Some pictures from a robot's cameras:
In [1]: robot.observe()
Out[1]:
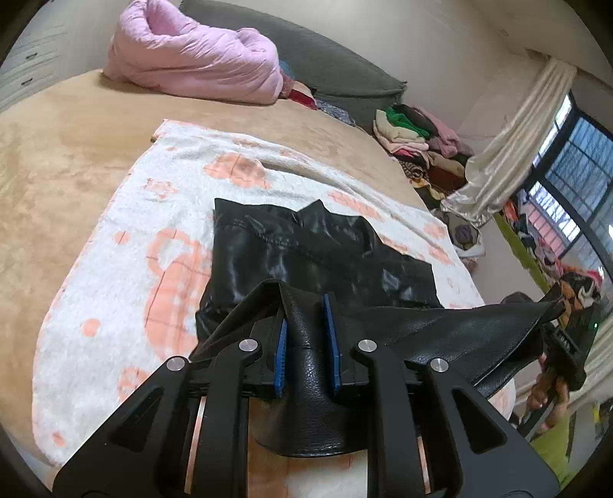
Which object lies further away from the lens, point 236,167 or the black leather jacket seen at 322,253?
Point 236,167
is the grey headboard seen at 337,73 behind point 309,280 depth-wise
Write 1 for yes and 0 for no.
1
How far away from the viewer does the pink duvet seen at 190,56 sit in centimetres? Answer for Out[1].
55.2 cm
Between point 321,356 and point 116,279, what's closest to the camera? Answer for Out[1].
Point 321,356
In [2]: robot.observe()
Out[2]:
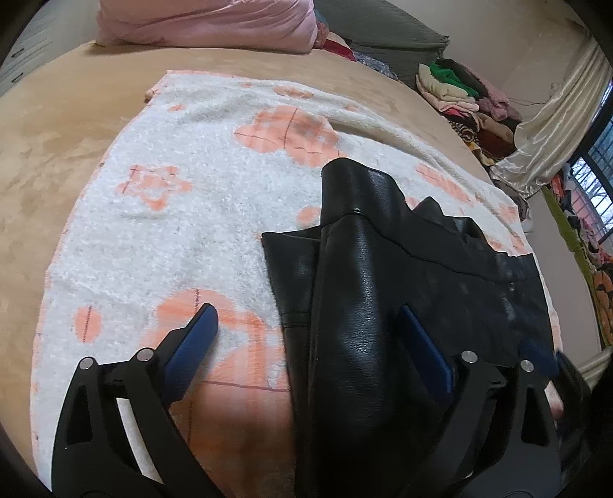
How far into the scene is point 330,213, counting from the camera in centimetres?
13.6 cm
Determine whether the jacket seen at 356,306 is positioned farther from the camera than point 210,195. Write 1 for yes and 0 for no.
0
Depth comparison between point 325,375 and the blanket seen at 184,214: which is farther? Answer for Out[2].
The blanket seen at 184,214
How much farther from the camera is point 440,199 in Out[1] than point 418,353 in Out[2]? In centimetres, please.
165.0 cm
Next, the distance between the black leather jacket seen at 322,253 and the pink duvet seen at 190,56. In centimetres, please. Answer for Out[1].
81.9 cm
